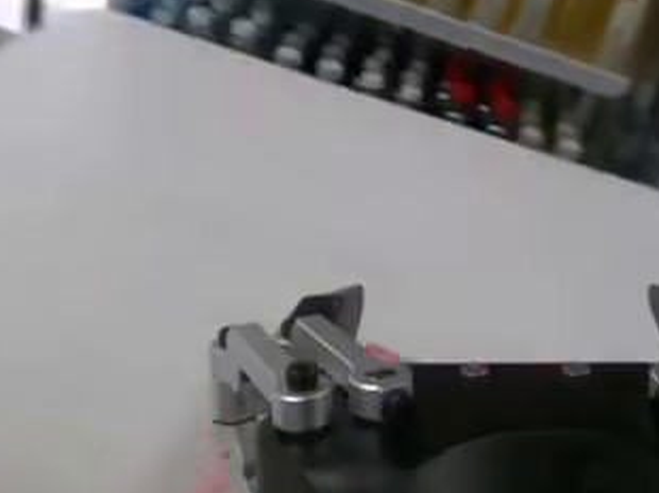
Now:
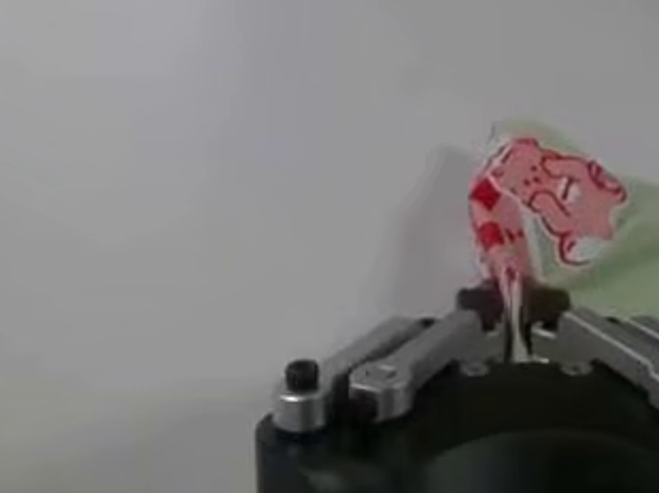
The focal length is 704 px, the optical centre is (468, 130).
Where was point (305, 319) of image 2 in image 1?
out of view
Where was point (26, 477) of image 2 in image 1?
out of view
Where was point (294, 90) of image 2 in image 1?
[107, 309]
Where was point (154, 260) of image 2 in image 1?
out of view
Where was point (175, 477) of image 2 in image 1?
out of view
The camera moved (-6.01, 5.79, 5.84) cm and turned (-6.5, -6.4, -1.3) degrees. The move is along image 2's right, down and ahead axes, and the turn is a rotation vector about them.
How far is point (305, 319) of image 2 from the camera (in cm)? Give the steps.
Same point in image 1: out of view, so can't triangulate
Depth: about 20.3 cm
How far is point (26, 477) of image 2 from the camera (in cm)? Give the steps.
Same point in image 1: out of view, so can't triangulate
Depth: about 14.9 cm
